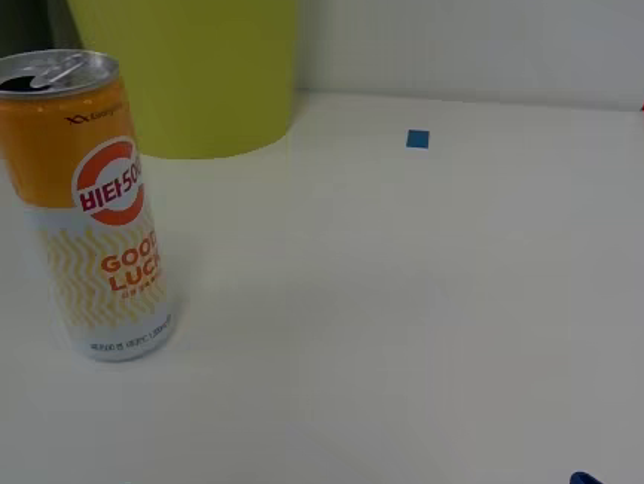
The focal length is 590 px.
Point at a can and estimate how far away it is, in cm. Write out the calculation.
Position in the image: (98, 207)
Endpoints: (47, 51), (115, 361)
Apparent span = sqrt((115 - 47)^2 + (361 - 51)^2) = 317 px
Real span ≈ 13.7 cm
Depth = focal length * real span / apparent span = 590 * 13.7 / 317 = 25.5 cm
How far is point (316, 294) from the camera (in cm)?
33.4
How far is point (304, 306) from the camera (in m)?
0.325
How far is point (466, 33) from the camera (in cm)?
54.7
